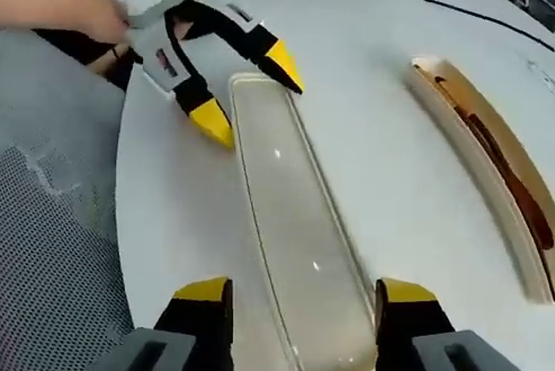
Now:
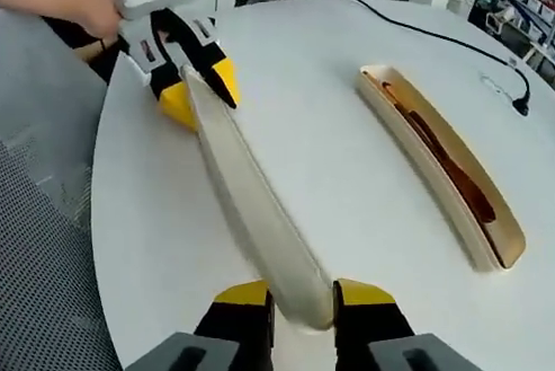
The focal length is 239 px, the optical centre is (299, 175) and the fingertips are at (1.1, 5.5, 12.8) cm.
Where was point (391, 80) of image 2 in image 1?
[445, 75]
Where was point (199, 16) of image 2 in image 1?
[229, 0]
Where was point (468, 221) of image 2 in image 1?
[526, 242]
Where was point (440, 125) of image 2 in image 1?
[503, 132]
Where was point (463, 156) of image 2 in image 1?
[525, 169]
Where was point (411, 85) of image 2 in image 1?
[469, 82]
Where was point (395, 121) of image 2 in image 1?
[452, 123]
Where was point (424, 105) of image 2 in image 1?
[486, 107]
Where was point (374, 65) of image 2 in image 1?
[425, 58]
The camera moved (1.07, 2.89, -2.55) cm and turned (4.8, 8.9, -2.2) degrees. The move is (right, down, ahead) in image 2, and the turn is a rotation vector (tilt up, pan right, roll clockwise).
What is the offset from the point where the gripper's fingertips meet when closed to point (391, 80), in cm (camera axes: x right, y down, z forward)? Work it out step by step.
In image 1: (445, 75)
Lens distortion: too large to triangulate
Estimated depth ~ 24.1 cm
Right of the camera ~ 10.4 cm
Down from the camera ~ -10.7 cm
From the fingertips = (right, down, depth) - fingertips = (10.4, -10.7, 24.1) - (1.1, 5.5, 12.8) = (9.3, -16.2, 11.3) cm
Would the fingertips close on that exact spot? no
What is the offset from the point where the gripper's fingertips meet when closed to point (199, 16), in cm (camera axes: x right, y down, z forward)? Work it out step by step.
In image 1: (229, 0)
Lens distortion: too large to triangulate
Estimated depth ~ 18.8 cm
Right of the camera ~ -10.2 cm
Down from the camera ~ -16.2 cm
From the fingertips = (right, down, depth) - fingertips = (-10.2, -16.2, 18.8) - (1.1, 5.5, 12.8) = (-11.3, -21.7, 6.0) cm
Would the fingertips close on that exact spot? no
